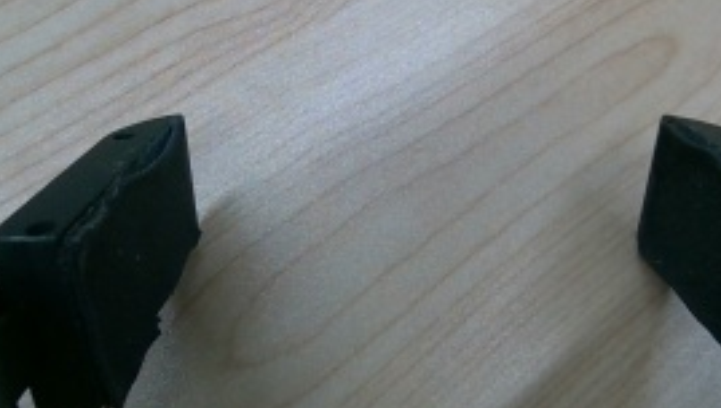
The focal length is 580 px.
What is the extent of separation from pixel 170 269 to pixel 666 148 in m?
0.075

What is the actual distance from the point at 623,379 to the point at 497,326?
21mm

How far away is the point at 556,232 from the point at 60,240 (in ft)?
0.254

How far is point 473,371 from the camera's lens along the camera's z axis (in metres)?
0.095

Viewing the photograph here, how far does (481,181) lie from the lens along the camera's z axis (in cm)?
10.5

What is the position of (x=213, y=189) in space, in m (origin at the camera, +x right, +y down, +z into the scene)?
(-0.027, -0.003, 0.106)

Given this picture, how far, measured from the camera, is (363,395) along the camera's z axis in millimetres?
94

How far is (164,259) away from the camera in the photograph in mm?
82

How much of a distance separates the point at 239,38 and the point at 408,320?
64 millimetres

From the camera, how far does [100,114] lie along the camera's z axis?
4.35 inches

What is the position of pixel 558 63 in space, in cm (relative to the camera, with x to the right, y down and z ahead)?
(4.0, -2.8, 11.3)

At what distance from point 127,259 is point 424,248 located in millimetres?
49

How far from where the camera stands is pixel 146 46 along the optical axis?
116 mm

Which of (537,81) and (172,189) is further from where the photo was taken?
(537,81)

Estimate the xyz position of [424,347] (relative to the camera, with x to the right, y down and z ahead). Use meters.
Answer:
(0.011, 0.023, 0.096)

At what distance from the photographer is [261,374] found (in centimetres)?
9.5

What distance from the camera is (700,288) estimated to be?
0.265 ft

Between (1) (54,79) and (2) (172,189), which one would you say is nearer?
(2) (172,189)

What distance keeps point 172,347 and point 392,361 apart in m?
0.036

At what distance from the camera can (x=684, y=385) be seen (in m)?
0.093
